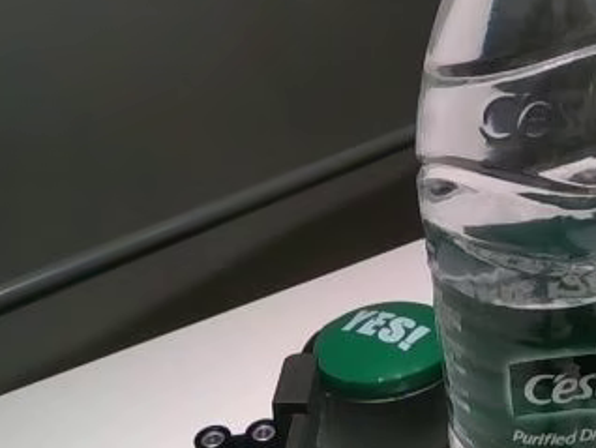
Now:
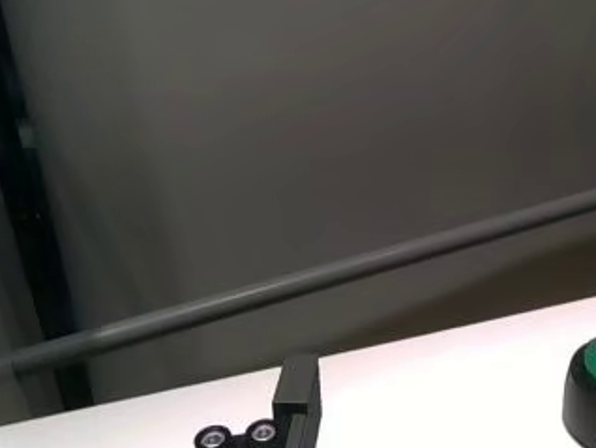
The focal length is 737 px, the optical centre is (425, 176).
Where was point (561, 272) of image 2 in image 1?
[337, 234]
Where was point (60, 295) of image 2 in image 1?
out of view
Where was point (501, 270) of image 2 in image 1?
[272, 240]
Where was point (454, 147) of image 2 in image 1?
[203, 113]
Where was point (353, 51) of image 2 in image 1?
[65, 13]
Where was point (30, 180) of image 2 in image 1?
out of view
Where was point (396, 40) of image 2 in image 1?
out of view
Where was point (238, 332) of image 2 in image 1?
out of view
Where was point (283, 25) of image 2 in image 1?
out of view
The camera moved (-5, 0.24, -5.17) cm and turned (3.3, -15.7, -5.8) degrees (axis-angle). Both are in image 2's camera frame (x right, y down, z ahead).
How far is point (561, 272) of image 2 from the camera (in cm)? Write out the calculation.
Same point in image 1: (337, 234)
Lens distortion: small
Corrected for the turn = (337, 234) rotated by (-3.3, 15.7, 5.8) degrees = (532, 278)
Parallax in x = 532 − 561 = -29 px
Pixels from centre = 532 − 425 = 107 px
Depth = (focal length × move right − pixels from centre × move ahead) ÷ parallax = (737 × (-5) − 107 × (-5.17)) ÷ (-29) = (-3685 − (-553.19)) ÷ (-29) = -3131.81 ÷ (-29) = 108.0 cm
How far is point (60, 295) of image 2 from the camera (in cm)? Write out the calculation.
Same point in image 1: out of view, so can't triangulate
Depth by eye ≈ 84.4 cm
